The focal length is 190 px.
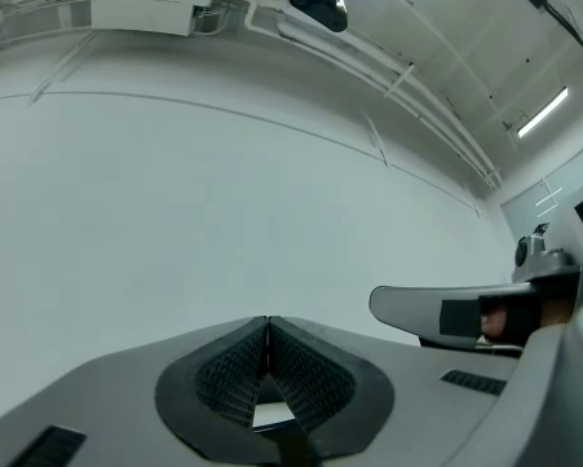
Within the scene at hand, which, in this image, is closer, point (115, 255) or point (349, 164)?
point (115, 255)

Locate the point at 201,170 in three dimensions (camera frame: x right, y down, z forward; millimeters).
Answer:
(-366, -259, 715)

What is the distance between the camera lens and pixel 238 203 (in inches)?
29.07

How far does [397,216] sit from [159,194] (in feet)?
4.32

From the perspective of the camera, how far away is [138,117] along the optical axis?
0.66 m

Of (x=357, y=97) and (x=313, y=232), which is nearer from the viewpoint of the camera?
(x=313, y=232)

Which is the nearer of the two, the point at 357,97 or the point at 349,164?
the point at 349,164

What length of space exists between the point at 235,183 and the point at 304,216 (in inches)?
12.99

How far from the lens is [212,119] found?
841 millimetres

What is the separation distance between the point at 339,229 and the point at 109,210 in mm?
953

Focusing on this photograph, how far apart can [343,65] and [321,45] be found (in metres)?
0.23

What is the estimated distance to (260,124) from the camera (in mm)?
972

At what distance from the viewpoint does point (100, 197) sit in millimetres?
494

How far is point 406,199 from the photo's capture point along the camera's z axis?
1353 mm

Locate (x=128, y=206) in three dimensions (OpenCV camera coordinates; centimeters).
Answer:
(-56.2, -8.9, 53.7)

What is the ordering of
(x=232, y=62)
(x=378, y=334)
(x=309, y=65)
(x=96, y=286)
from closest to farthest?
1. (x=96, y=286)
2. (x=378, y=334)
3. (x=232, y=62)
4. (x=309, y=65)

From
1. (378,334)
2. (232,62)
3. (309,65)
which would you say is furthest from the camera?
(309,65)

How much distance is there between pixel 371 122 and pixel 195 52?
160.5cm

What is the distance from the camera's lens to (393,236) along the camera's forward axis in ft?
3.66

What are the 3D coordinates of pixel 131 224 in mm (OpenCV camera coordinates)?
(-533, -25, 525)

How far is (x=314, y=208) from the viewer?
2.974ft

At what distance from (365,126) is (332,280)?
1.42 metres

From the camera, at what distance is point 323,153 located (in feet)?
3.63
